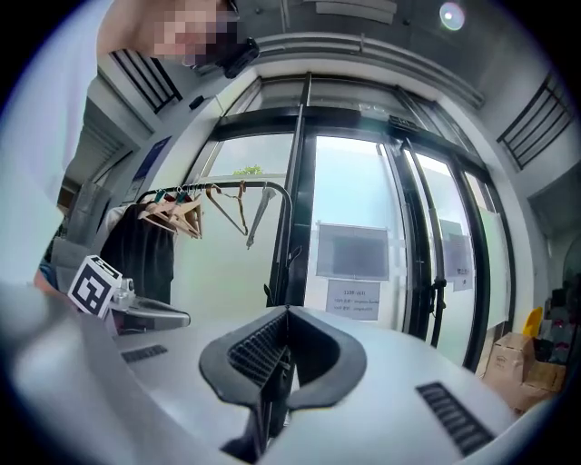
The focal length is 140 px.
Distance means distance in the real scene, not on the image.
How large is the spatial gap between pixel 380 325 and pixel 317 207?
29.96 inches

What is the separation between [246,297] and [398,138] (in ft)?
5.587

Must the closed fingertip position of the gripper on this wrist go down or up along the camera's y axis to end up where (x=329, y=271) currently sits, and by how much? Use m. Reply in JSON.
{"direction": "down", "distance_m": 0.130}

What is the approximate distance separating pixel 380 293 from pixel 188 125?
1.808m

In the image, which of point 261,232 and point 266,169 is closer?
point 261,232

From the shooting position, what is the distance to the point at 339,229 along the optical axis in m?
0.750

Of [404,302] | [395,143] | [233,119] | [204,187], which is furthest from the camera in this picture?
[233,119]

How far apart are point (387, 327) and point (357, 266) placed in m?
0.392

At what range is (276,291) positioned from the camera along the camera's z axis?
0.407 metres

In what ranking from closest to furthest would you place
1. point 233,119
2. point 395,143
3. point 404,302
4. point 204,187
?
point 204,187 < point 404,302 < point 395,143 < point 233,119

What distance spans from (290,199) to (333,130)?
98.5cm

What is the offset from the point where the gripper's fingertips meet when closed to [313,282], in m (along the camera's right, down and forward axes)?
(0.125, 0.189, 0.579)

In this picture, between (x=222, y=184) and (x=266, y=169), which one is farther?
(x=266, y=169)

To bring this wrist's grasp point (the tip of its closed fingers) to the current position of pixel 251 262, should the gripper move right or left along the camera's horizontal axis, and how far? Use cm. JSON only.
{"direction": "left", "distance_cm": 22.0}

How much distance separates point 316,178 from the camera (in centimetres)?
85.9

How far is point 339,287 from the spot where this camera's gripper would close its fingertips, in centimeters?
65.3

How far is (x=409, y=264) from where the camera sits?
61.4 cm

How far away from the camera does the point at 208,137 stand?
1.033 meters

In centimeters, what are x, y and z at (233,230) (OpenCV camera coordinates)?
(-36.2, -3.7, 83.4)

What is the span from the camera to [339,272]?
2.249 feet

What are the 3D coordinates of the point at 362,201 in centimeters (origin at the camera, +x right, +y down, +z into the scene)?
(44.8, -21.8, 78.7)

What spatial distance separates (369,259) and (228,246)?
826 mm

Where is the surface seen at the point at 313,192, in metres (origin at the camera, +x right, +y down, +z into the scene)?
(0.143, -0.275, 0.828)

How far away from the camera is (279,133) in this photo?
1.081 m

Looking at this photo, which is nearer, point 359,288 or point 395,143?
point 359,288

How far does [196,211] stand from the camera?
1.770ft

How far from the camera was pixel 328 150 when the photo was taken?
3.034 ft
